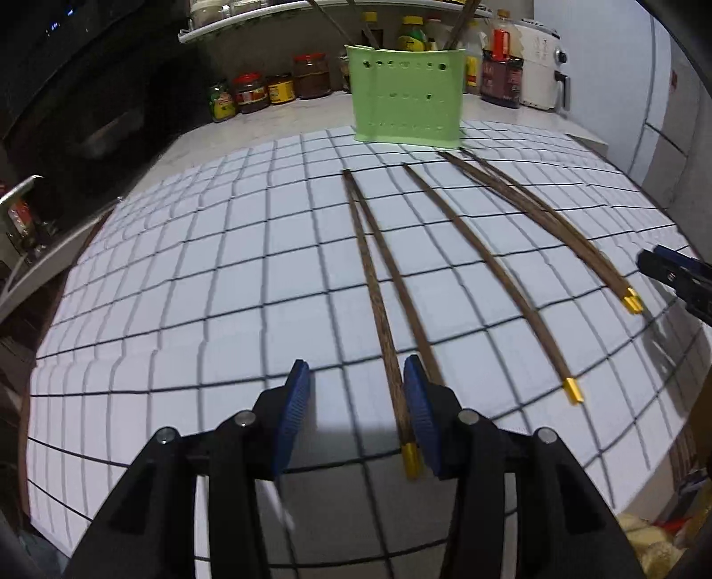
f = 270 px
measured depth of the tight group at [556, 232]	18.2 cm.
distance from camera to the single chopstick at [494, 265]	16.3 cm.
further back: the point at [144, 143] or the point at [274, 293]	The point at [144, 143].
